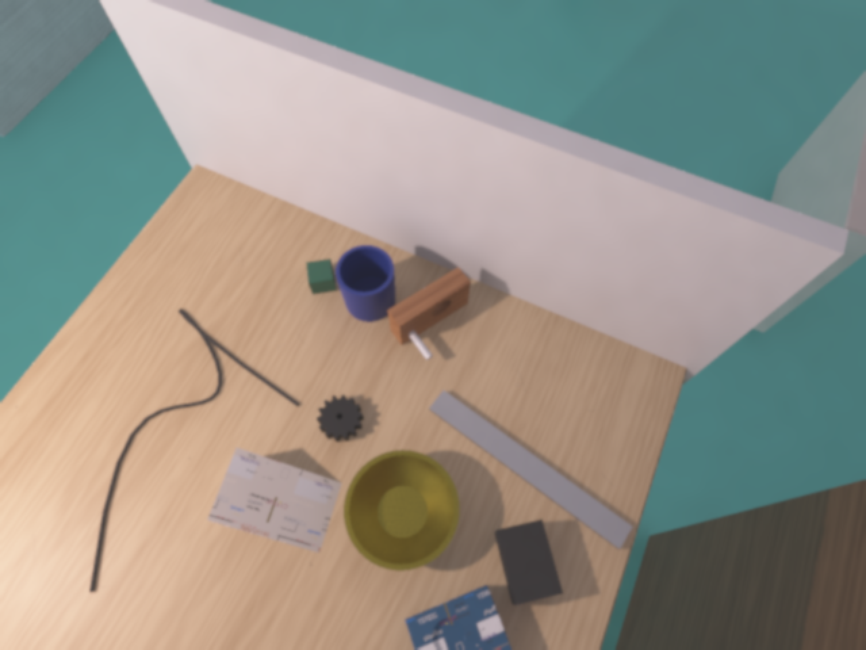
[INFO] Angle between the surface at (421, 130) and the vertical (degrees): 0
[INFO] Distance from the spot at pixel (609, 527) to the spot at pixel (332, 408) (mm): 268
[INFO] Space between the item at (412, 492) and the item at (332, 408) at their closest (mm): 37
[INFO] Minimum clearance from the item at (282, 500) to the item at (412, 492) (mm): 29
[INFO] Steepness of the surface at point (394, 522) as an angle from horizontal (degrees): 0
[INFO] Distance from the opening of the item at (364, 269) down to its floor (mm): 53
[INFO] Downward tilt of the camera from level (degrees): 65
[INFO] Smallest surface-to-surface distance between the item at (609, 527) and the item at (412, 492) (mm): 46
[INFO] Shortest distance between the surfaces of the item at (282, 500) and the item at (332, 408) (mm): 34
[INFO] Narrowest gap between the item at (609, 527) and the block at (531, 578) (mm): 23
